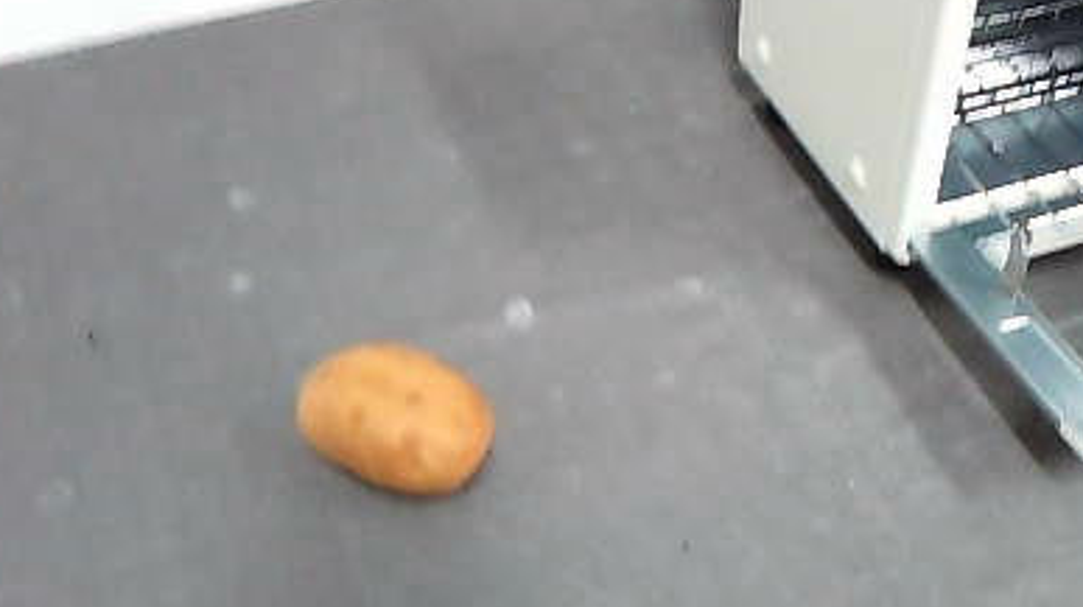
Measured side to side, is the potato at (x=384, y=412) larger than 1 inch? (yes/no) yes
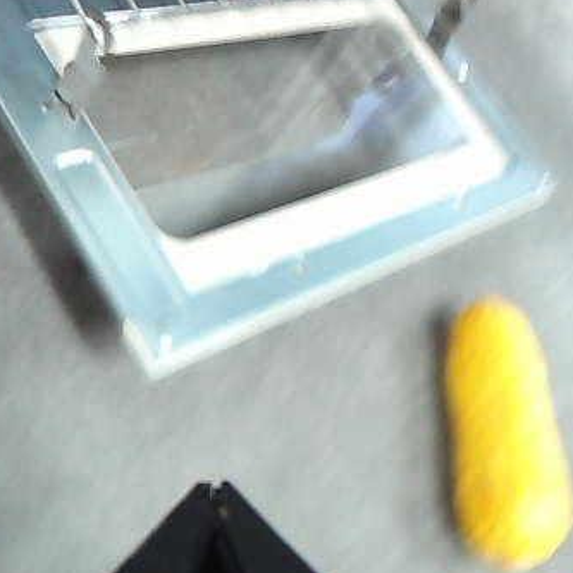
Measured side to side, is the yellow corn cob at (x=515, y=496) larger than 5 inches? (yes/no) no
